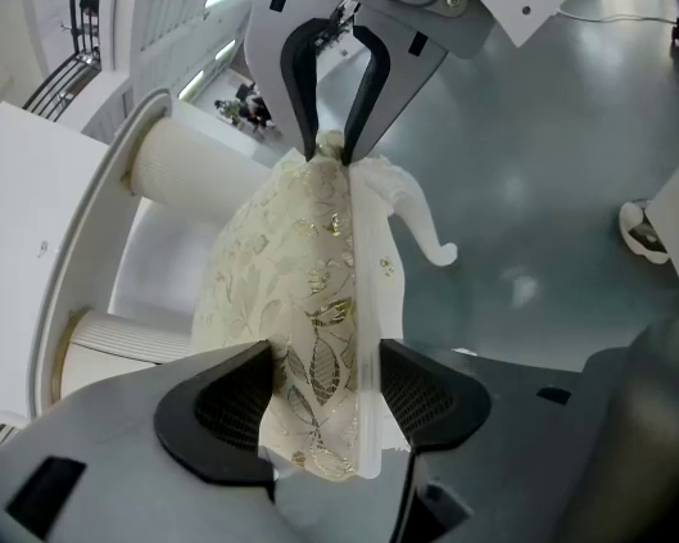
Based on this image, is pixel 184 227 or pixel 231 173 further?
pixel 184 227

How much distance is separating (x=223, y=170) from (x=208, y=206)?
127 mm

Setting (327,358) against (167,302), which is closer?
(327,358)

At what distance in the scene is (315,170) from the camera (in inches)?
3.87

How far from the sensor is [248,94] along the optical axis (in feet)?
11.630

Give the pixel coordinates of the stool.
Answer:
[292, 241]

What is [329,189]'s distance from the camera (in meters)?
0.097

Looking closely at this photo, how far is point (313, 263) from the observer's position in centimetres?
8.6

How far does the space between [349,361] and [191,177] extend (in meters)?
0.647

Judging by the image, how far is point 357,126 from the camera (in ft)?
0.261

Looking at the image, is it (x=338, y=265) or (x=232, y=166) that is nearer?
(x=338, y=265)

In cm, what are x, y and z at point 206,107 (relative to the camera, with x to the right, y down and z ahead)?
(-328.1, -404.1, 312.8)

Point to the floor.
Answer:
(547, 177)

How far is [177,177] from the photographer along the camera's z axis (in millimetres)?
412

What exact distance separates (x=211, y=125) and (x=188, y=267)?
13.650 feet

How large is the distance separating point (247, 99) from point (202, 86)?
4.512 feet

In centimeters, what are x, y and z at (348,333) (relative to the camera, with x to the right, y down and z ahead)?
(0.4, 2.5, 7.9)

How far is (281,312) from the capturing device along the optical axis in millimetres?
88

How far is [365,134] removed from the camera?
0.082m
